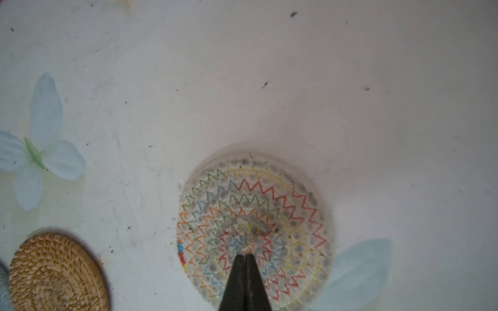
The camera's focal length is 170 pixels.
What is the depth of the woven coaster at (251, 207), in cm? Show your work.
True size ≈ 10.4 cm
Opposite edges: (177, 229), (332, 234)
Size in pixels = sqrt((332 - 177)^2 + (234 - 229)^2) = 155 px
Distance = focal length * true size / size in pixels = 170 * 10.4 / 155 = 11.4 cm
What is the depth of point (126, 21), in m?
0.121
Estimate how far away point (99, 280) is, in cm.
14.2
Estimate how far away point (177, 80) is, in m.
0.118
